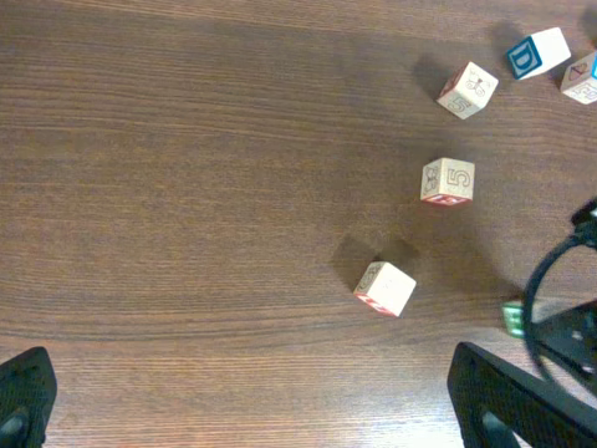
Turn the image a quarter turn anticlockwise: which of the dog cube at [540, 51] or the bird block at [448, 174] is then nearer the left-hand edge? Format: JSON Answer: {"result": "the dog cube"}
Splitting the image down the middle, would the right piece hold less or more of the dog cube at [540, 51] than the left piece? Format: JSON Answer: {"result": "more"}
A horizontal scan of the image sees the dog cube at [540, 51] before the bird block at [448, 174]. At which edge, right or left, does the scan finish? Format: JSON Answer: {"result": "left"}
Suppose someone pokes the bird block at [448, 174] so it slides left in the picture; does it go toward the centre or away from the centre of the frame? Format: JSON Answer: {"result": "toward the centre"}
